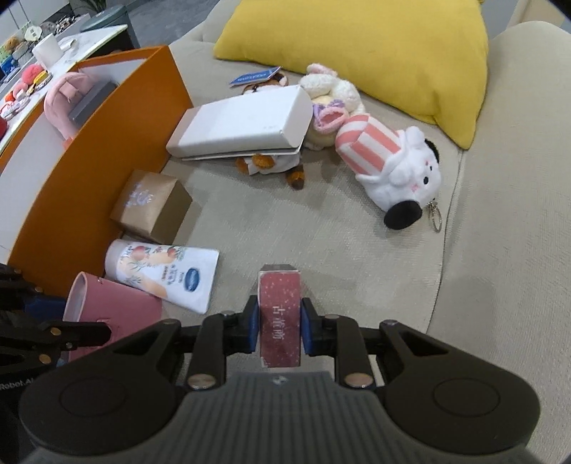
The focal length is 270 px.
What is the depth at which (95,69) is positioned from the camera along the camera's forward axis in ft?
0.80

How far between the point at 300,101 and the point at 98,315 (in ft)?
0.73

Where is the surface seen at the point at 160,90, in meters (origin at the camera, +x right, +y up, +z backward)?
(-0.128, 0.153, -0.221)

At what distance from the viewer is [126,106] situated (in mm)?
190

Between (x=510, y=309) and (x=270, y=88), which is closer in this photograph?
(x=510, y=309)

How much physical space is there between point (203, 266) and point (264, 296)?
0.12 metres

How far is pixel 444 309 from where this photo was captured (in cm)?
21.7

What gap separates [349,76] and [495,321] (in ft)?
1.05

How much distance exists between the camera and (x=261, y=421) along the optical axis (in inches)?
1.76

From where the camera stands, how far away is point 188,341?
8.1cm

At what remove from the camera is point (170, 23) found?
1392 millimetres

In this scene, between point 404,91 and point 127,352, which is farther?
point 404,91

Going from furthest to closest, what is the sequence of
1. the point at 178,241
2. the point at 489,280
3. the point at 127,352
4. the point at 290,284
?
1. the point at 178,241
2. the point at 489,280
3. the point at 290,284
4. the point at 127,352

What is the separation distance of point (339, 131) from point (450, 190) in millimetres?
166

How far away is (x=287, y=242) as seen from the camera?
0.24 metres

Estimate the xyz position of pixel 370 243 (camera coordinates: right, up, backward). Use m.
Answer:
(0.079, -0.003, -0.243)

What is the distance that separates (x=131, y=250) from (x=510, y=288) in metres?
0.33

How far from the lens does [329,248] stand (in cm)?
24.1

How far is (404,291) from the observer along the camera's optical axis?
22.9 centimetres

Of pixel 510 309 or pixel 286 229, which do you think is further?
pixel 286 229

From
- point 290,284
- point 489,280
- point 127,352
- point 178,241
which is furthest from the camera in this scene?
point 178,241

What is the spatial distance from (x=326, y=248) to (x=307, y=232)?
0.02 m

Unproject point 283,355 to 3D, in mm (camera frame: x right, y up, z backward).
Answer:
(-1, -55, -119)
